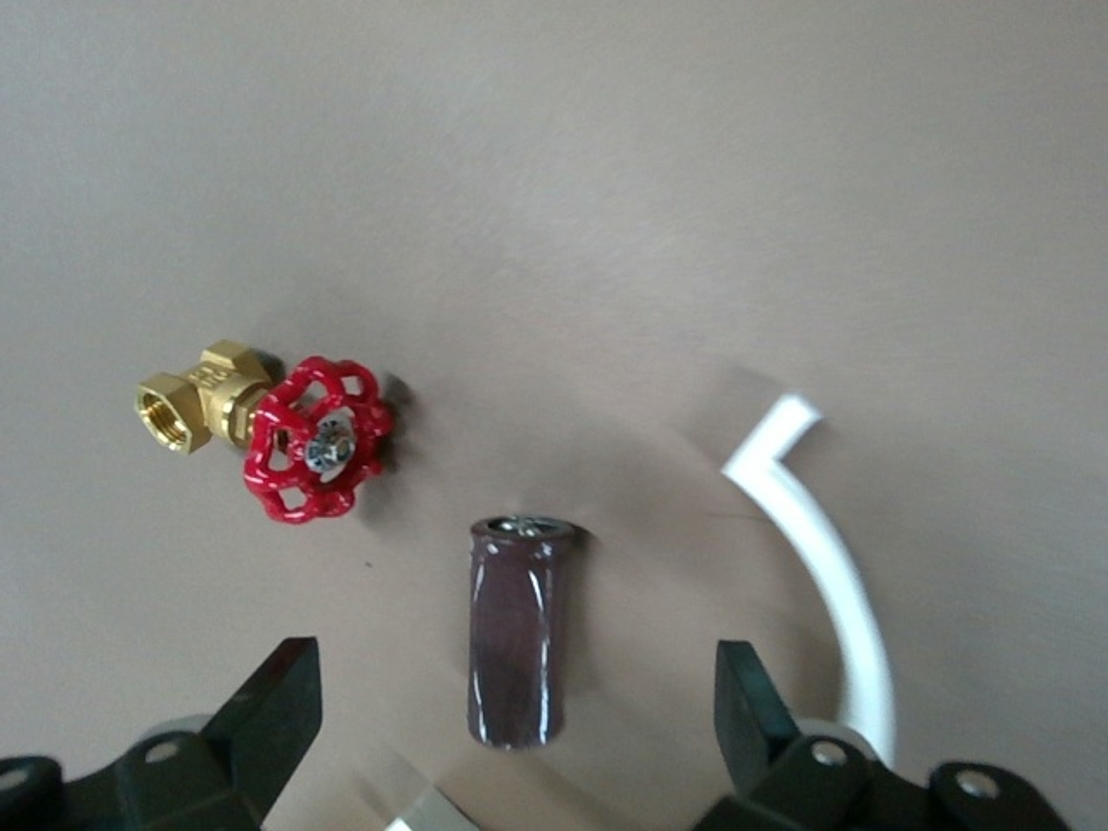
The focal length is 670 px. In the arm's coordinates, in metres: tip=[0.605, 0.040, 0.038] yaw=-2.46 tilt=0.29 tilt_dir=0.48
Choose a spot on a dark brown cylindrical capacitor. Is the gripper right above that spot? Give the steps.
Dark brown cylindrical capacitor: pixel (521, 553)
Where the gripper would land: (550, 638)
Error right in the picture ≈ -0.005 m
Error up in the picture ≈ 0.025 m
Picture right, in the arm's axes = (cos(yaw), sin(yaw)) = (cos(-2.46), sin(-2.46)) = (-0.777, -0.630)
Picture up, in the arm's axes = (-sin(yaw), cos(yaw)) = (0.630, -0.777)
Move = error right · picture right + error up · picture up = -0.005 · (-0.777, -0.630) + 0.025 · (0.630, -0.777) = (0.020, -0.016) m
Target = tip + move = (0.605, 0.040) + (0.020, -0.016) = (0.625, 0.024) m
Distance to move = √(0.020² + (-0.016)²) = 0.026 m
Lined up (within 0.02 m)? 0.026 ≥ 0.02, so no
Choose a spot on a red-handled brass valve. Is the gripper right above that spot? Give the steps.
Red-handled brass valve: pixel (309, 431)
Where the gripper would land: (550, 638)
Error right in the picture ≈ -0.060 m
Error up in the picture ≈ 0.060 m
Picture right, in the arm's axes = (cos(yaw), sin(yaw)) = (cos(-2.46), sin(-2.46)) = (-0.777, -0.630)
Picture up, in the arm's axes = (-sin(yaw), cos(yaw)) = (0.630, -0.777)
Move = error right · picture right + error up · picture up = -0.060 · (-0.777, -0.630) + 0.060 · (0.630, -0.777) = (0.084, -0.009) m
Target = tip + move = (0.605, 0.040) + (0.084, -0.009) = (0.689, 0.031) m
Distance to move = √(0.084² + (-0.009)²) = 0.084 m
Lined up (within 0.02 m)? 0.084 ≥ 0.02, so no
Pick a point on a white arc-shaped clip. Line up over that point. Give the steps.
White arc-shaped clip: pixel (755, 468)
Where the gripper would land: (550, 638)
Error right in the picture ≈ 0.057 m
Error up in the picture ≈ 0.049 m
Picture right, in the arm's axes = (cos(yaw), sin(yaw)) = (cos(-2.46), sin(-2.46)) = (-0.777, -0.630)
Picture up, in the arm's axes = (-sin(yaw), cos(yaw)) = (0.630, -0.777)
Move = error right · picture right + error up · picture up = 0.057 · (-0.777, -0.630) + 0.049 · (0.630, -0.777) = (-0.013, -0.074) m
Target = tip + move = (0.605, 0.040) + (-0.013, -0.074) = (0.592, -0.034) m
Distance to move = √((-0.013)² + (-0.074)²) = 0.075 m
Lined up to begin with (within 0.02 m)? 0.075 ≥ 0.02, so no
